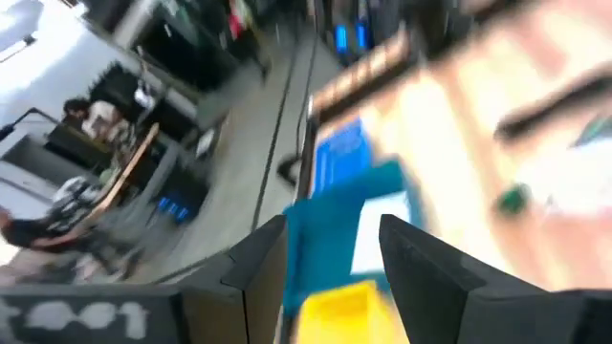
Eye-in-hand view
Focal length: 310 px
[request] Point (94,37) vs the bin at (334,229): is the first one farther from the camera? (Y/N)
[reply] Y
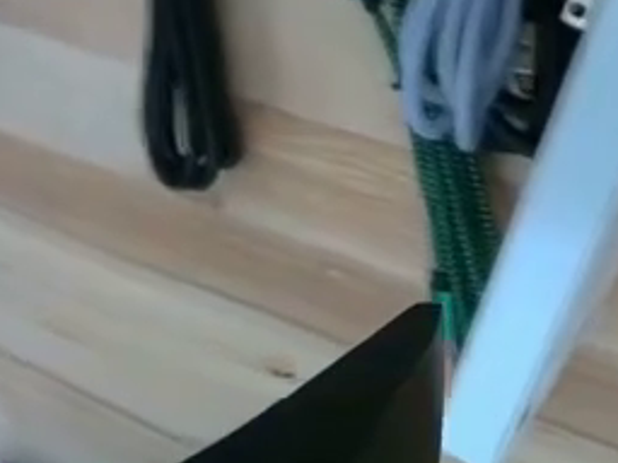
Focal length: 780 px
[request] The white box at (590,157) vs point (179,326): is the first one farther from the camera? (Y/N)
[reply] N
